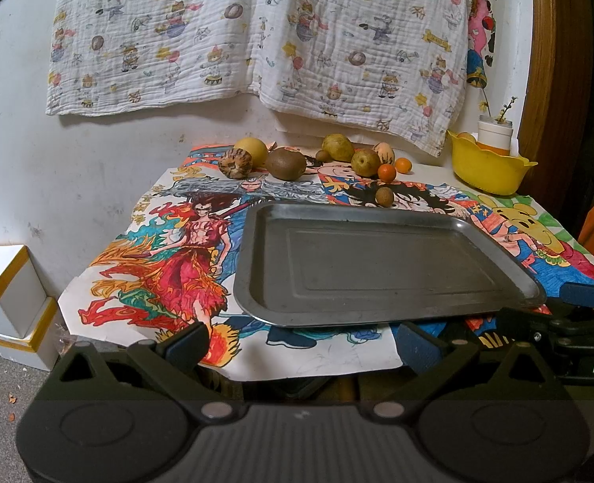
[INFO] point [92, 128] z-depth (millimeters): 525
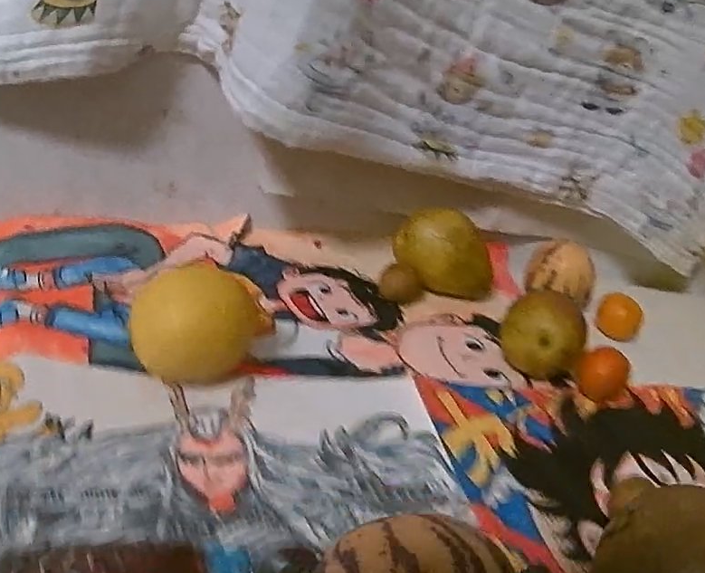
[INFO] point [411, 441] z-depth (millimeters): 310
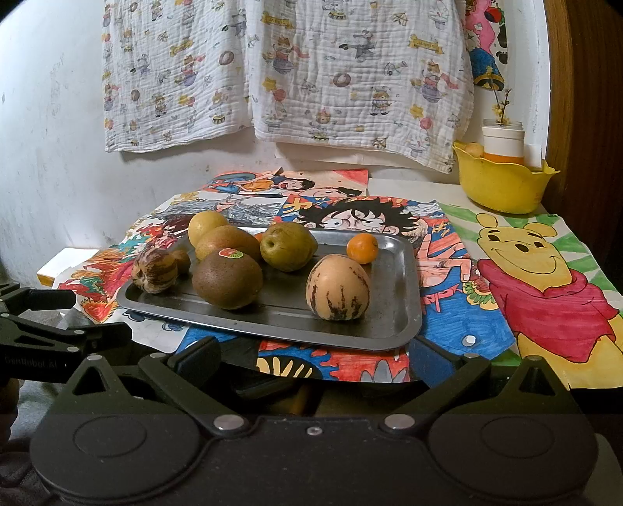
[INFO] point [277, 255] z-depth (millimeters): 285
